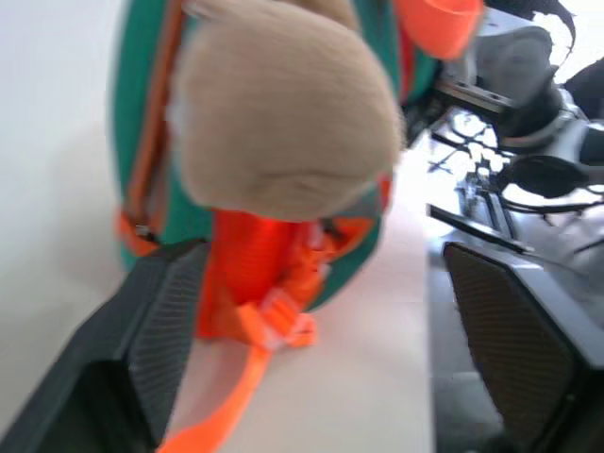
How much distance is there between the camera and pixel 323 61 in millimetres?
90

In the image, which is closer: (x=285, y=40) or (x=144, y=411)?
(x=144, y=411)

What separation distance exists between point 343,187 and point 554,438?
0.07 meters

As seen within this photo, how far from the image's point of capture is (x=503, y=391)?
7.5 centimetres

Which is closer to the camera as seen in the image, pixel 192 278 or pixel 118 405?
pixel 118 405

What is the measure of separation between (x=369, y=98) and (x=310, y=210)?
0.04m

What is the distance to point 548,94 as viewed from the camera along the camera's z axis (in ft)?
0.89

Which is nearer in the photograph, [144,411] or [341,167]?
[144,411]

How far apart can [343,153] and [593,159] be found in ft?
1.11

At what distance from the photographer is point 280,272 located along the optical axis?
208 mm

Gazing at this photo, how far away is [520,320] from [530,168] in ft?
1.05

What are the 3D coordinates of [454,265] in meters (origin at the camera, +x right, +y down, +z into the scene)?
(0.041, 0.010, 0.101)

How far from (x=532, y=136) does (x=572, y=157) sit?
0.129 ft

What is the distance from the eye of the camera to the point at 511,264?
3.01 inches

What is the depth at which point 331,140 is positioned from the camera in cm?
9.6

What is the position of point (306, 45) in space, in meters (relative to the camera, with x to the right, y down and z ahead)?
(0.001, -0.044, 0.089)

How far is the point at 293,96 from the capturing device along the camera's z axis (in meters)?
0.09

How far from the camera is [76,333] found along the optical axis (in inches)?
2.42

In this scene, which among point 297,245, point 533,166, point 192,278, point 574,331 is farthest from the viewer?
point 533,166

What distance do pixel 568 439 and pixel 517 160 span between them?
32.5 centimetres

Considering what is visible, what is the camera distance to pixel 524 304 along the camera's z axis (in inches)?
2.70

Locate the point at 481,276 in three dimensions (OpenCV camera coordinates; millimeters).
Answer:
(41, 11, 85)

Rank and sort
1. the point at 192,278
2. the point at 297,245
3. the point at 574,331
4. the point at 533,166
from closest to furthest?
the point at 574,331, the point at 192,278, the point at 297,245, the point at 533,166
